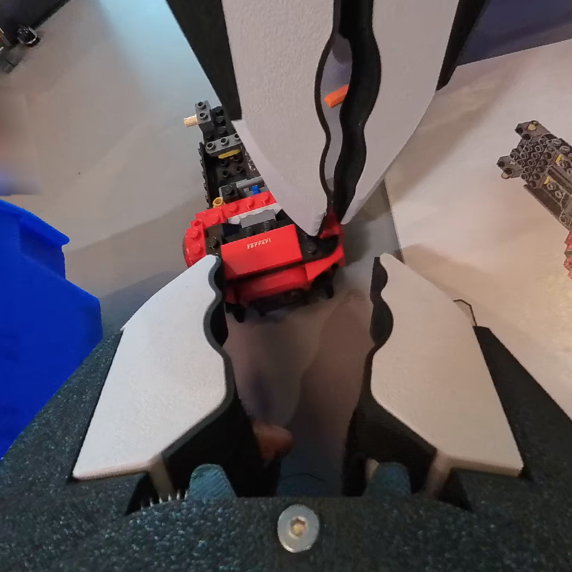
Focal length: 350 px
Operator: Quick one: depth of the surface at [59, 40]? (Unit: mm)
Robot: 291
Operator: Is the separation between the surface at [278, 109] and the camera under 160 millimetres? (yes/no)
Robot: yes
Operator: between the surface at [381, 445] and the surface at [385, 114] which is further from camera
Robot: surface at [385, 114]
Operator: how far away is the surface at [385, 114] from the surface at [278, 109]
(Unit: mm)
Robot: 35
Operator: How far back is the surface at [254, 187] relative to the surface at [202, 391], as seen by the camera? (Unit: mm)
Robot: 98
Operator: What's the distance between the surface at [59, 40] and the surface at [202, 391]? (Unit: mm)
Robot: 349
